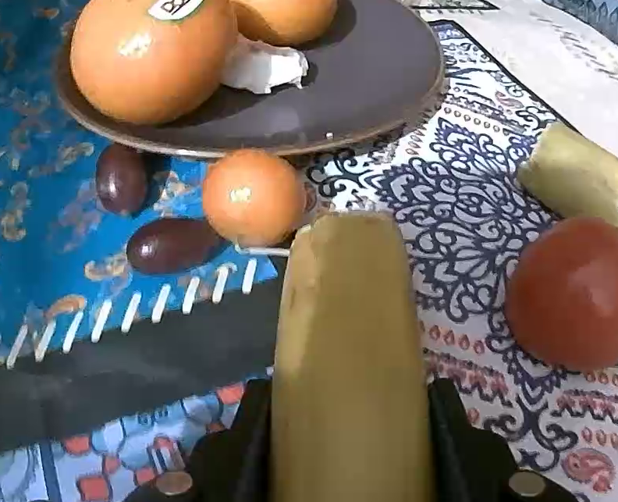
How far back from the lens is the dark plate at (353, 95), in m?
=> I'd estimate 0.214 m.
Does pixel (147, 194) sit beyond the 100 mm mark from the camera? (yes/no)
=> yes
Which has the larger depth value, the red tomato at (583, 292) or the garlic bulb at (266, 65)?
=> It's the garlic bulb.
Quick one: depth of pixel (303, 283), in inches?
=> Roughly 4.6 in.
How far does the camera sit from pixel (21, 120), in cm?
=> 19.0 cm.
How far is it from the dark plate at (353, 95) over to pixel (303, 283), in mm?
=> That's roughly 127 mm.
